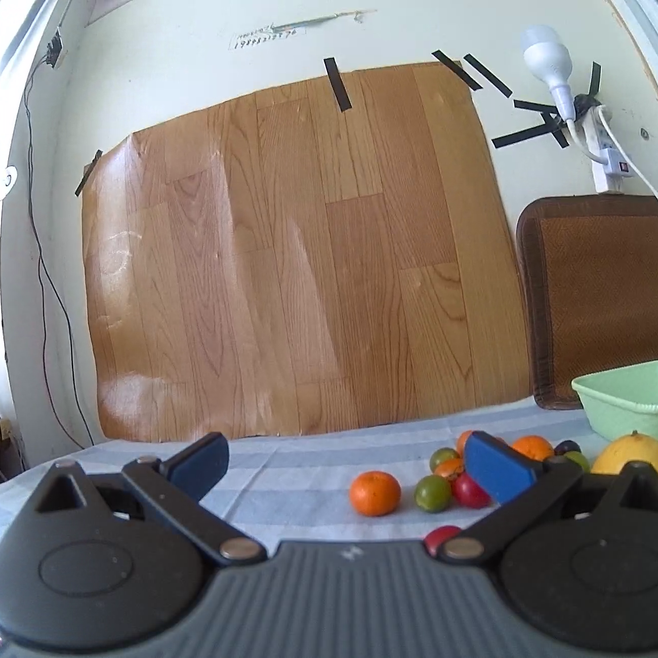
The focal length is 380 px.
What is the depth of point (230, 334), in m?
0.577
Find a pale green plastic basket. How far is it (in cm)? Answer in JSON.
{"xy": [652, 410], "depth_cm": 21.5}
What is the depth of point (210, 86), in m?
0.537
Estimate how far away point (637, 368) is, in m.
0.359
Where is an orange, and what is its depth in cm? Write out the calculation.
Position in the image: (374, 494)
Edge pixels: (348, 493), (401, 493)
Apparent size = 401 - 348 = 53 px
Actual size ≈ 3.9 cm
Depth = focal length · actual size / apparent size = 380 · 3.9 / 53 = 28.0 cm
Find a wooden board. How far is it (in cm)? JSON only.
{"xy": [292, 263], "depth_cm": 55.5}
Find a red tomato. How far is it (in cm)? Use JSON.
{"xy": [469, 494], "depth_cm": 24.4}
